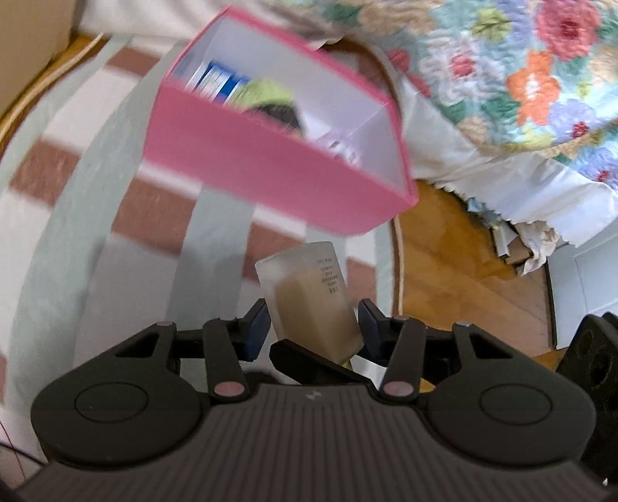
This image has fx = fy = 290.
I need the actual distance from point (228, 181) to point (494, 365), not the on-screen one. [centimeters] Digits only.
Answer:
26.6
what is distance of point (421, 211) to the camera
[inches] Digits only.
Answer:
21.3
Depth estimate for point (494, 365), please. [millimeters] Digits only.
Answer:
62
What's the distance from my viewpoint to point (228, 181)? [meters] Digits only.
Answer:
0.274
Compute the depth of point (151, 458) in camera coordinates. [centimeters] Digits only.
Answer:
3.6
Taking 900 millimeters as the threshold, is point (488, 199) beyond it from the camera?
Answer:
no
